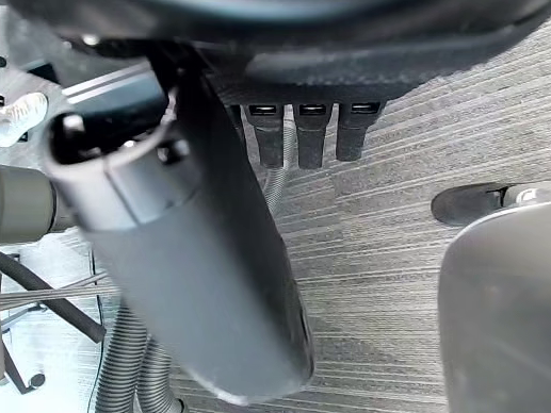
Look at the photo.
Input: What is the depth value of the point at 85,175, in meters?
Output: Depth: 0.048 meters.
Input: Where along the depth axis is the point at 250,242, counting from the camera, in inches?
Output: It's 2.6 inches away.
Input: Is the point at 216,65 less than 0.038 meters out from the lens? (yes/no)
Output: no
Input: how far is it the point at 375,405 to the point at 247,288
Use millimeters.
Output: approx 728 millimeters
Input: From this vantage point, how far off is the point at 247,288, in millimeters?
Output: Somewhere near 67 millimeters.
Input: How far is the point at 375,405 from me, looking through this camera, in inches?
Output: It's about 25.7 inches away.
